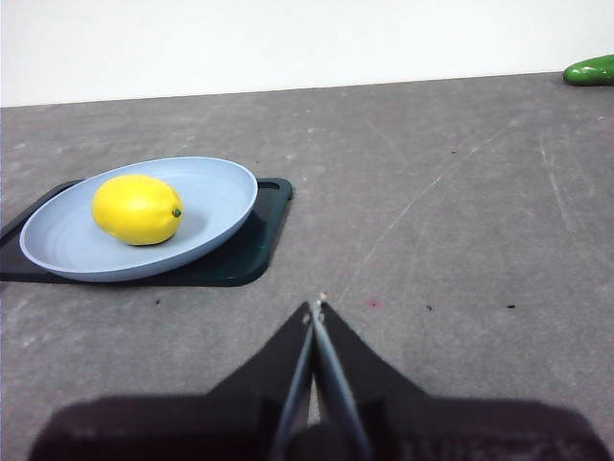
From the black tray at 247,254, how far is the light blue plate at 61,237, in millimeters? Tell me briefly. I get 171 mm.
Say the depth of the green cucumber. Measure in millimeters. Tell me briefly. Estimated at 606 mm.
